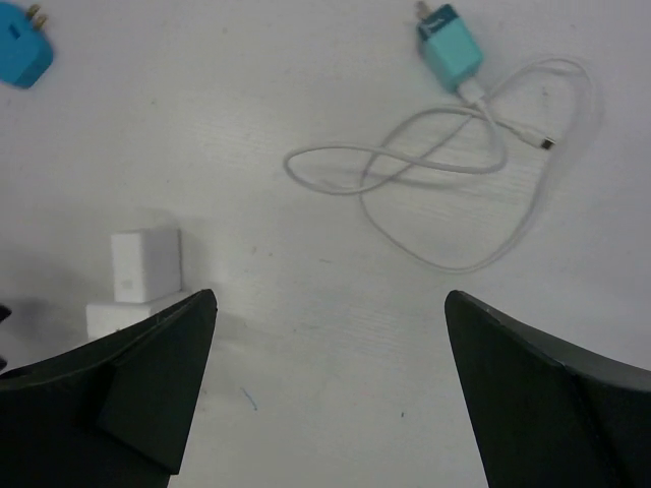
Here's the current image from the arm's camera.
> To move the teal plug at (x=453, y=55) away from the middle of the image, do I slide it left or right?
Right.
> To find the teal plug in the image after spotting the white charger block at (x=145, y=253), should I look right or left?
Right.
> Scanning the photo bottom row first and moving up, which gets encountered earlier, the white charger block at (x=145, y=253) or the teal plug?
The white charger block.
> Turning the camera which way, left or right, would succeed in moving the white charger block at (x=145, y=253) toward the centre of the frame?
Left.
